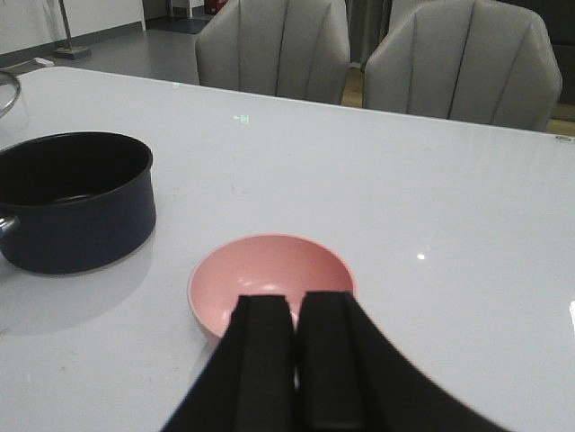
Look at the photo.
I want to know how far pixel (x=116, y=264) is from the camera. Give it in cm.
I'd estimate 45.9 centimeters.
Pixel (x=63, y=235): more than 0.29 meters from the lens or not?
yes
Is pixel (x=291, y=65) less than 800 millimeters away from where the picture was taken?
no
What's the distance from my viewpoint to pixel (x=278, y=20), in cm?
137.3 centimeters from the camera.
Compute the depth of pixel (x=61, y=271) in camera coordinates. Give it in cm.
43.9 centimeters or so.
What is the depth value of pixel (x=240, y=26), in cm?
About 137.6 centimeters.
